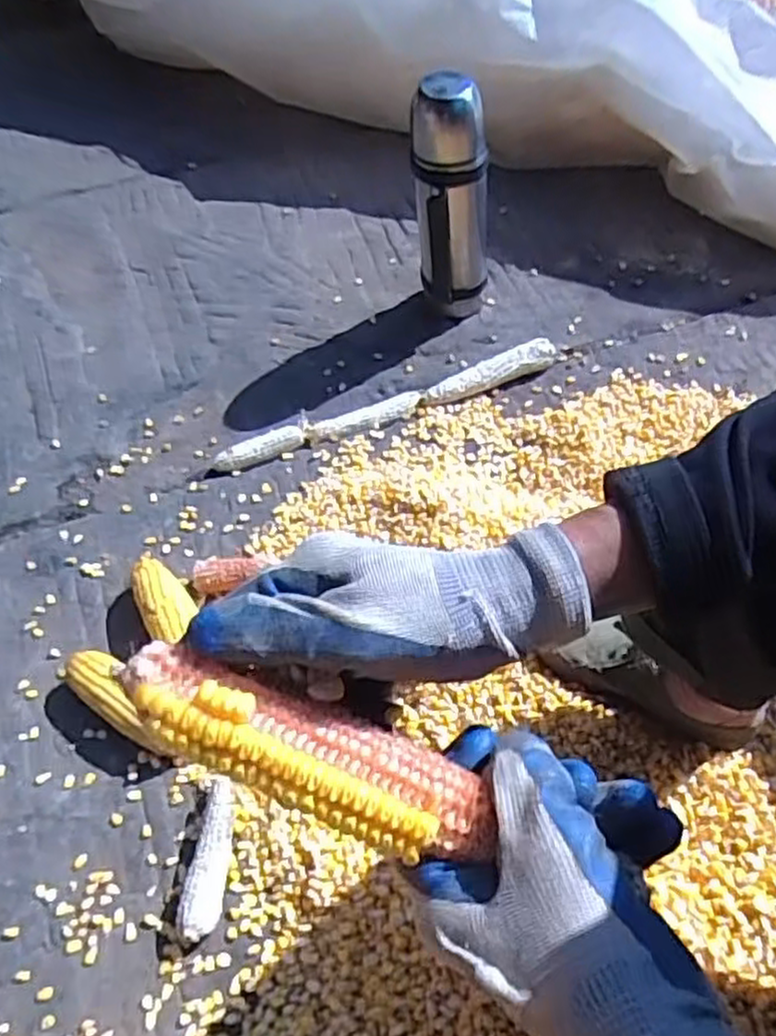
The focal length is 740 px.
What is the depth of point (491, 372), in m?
1.003
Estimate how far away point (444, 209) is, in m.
0.954
